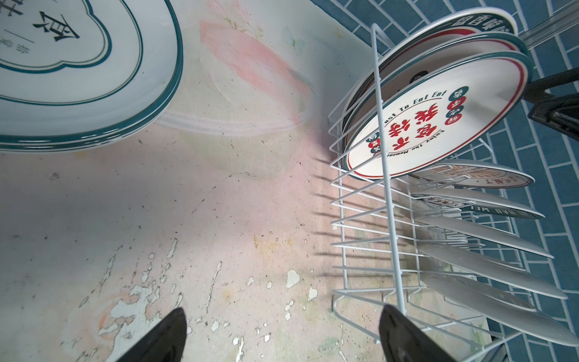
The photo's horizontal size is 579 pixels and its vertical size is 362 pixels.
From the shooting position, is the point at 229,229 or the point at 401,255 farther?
the point at 401,255

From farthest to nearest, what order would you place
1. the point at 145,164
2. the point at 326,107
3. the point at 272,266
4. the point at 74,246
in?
the point at 326,107
the point at 272,266
the point at 145,164
the point at 74,246

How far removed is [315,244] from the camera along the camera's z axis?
0.898 ft

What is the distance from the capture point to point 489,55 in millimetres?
185

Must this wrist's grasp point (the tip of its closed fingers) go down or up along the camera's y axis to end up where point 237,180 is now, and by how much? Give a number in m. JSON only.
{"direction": "up", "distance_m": 0.068}

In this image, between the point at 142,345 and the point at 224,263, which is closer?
the point at 142,345

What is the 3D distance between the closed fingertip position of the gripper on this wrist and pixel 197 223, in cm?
13.5

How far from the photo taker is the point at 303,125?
0.307 meters

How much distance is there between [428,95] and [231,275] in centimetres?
27.3

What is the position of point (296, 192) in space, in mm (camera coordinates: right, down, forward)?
(19, -5, 273)

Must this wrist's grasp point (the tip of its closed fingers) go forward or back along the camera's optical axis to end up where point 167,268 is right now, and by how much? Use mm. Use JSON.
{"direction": "forward", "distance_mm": 84}

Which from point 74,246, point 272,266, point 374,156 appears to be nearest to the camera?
point 74,246

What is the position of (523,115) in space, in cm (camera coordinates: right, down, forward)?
(64.7, -20.7, 54.3)

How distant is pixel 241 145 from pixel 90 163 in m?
0.135

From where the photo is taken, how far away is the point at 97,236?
0.518 ft

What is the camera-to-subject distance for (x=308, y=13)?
0.372 m

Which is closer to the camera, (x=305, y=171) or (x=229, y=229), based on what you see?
(x=229, y=229)

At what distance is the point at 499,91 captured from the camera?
217 millimetres

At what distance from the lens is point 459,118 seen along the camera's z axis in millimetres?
248

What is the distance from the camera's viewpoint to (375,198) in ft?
1.094

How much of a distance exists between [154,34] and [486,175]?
40.1cm

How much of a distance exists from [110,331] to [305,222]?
0.209 m

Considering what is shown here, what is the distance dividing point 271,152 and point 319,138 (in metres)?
0.099

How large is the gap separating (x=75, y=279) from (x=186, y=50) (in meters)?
0.230

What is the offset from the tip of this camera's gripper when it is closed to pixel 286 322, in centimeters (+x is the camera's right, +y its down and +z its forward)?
(0.6, 8.0, 13.4)

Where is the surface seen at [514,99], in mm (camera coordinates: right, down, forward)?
(249, -99, 217)

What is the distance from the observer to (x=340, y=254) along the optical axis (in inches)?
11.59
